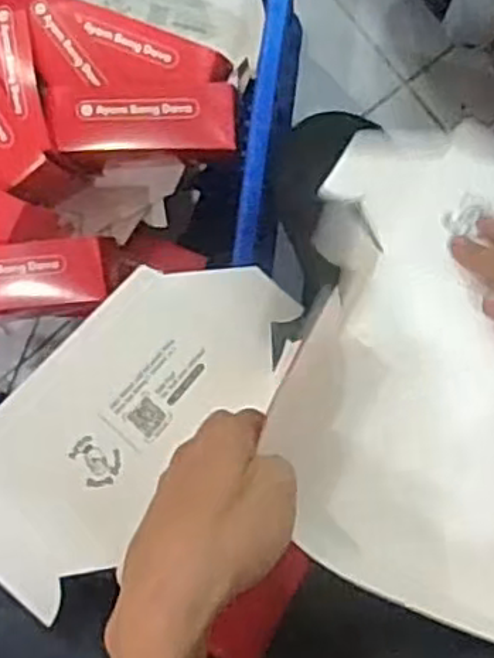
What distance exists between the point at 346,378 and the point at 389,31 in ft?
2.443

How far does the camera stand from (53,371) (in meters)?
0.552

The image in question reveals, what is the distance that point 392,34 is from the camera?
1.090m

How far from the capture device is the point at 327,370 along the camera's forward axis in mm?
471

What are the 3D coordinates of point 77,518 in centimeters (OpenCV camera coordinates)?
(-10.6, 11.8, 53.6)

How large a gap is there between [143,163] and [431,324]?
0.445 metres

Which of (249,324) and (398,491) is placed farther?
(249,324)

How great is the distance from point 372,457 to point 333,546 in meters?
0.054

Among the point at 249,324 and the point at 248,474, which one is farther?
the point at 249,324

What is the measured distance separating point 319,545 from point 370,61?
31.82 inches

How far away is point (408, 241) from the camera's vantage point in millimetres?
526

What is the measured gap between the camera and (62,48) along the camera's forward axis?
745mm

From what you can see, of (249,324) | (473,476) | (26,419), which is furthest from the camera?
(249,324)

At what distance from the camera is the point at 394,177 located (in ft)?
1.796

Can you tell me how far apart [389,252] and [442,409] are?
0.339ft

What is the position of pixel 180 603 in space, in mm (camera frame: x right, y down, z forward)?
(-27, 110, 349)

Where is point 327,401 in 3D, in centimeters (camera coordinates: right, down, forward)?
(4.4, 3.9, 47.1)

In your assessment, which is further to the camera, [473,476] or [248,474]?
[473,476]

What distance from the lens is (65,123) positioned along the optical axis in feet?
2.446

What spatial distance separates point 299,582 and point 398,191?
0.816 ft

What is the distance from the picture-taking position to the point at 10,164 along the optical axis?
29.68 inches

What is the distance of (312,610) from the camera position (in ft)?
1.488

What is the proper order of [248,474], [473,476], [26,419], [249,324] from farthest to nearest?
[249,324]
[26,419]
[473,476]
[248,474]
